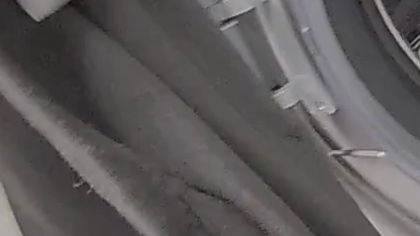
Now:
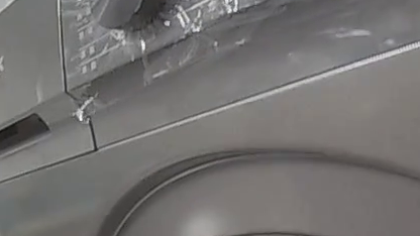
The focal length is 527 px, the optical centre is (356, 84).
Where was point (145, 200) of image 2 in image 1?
out of view
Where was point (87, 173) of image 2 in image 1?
out of view
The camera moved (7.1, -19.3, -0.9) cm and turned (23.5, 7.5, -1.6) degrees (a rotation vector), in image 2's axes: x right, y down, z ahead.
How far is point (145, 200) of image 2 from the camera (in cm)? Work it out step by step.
Same point in image 1: out of view, so can't triangulate
Depth ~ 31.5 cm
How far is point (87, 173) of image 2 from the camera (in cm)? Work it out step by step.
Same point in image 1: out of view, so can't triangulate
Depth ~ 32.3 cm
